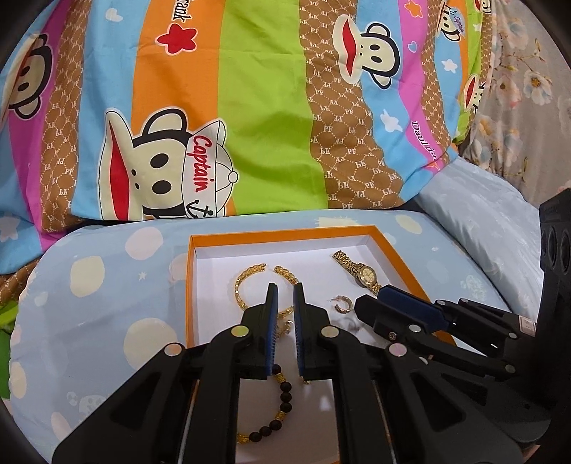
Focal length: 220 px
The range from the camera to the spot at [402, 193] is 35 cm.
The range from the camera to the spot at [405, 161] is 37 cm.
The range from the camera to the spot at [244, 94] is 28 cm.
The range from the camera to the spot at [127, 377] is 11 cm.
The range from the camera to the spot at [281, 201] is 33 cm.
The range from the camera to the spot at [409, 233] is 30 cm.
